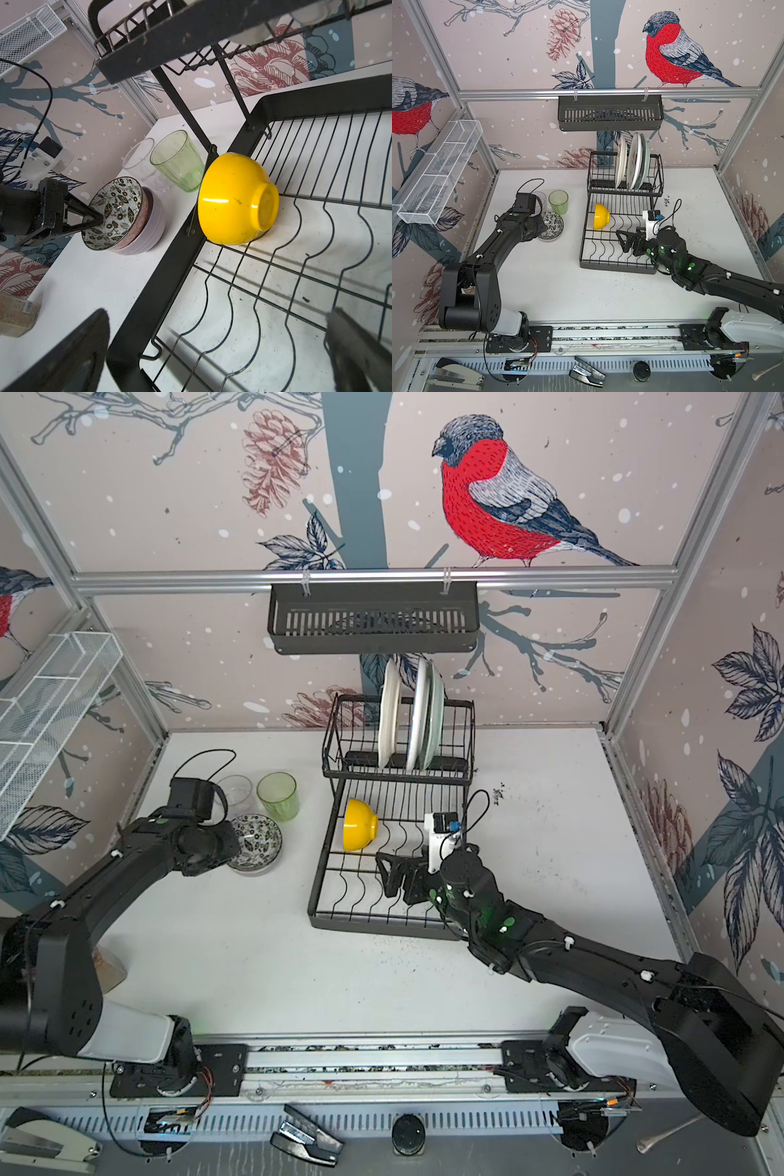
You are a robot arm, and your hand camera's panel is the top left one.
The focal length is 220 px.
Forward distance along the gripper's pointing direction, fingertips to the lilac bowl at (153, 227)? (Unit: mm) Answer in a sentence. Depth-wise, along the approach, the lilac bowl at (153, 227) lies in front of the fingers by 237 millimeters.
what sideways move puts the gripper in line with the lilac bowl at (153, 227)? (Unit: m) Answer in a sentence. The lateral shift required before the jaws line up with the lilac bowl at (153, 227) is 0.103 meters left.
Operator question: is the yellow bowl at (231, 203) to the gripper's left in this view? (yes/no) No.
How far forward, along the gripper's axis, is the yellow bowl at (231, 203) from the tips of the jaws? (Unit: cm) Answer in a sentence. The forward distance from the fingertips along the tool axis to the yellow bowl at (231, 203) is 14.0 centimeters.
